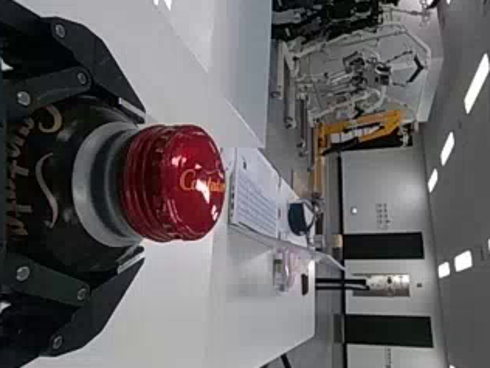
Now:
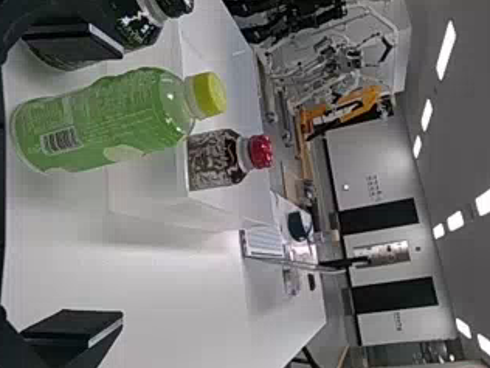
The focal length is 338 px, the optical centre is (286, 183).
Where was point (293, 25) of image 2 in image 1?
[326, 28]
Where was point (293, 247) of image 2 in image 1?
[290, 239]
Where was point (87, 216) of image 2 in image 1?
out of view
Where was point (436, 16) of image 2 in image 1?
[472, 46]
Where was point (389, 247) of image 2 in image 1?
[390, 279]
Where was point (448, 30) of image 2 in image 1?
[482, 63]
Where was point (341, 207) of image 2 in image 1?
[347, 230]
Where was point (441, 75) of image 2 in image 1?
[468, 108]
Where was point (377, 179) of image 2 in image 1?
[387, 207]
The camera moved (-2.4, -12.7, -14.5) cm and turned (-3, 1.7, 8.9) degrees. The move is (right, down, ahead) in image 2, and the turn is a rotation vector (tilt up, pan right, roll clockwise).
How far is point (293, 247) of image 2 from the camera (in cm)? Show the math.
Match in image 1: (290, 239)
Lens distortion: small
Corrected for the turn = (290, 239) rotated by (3, -1.7, -8.9) degrees = (287, 221)
Parallax in y = 221 - 247 = -26 px
Pixels from centre = 221 - 183 = 38 px
Depth = (focal length * move down - pixels from centre * move ahead) / parallax = (338 * (-12.7) - 38 * (-14.5)) / (-26) = (-4292.6 - (-551)) / (-26) = -3741.6 / (-26) = 143.9 cm
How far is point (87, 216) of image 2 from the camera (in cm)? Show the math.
Match in image 1: out of view, so can't triangulate
Depth by eye: about 30.2 cm
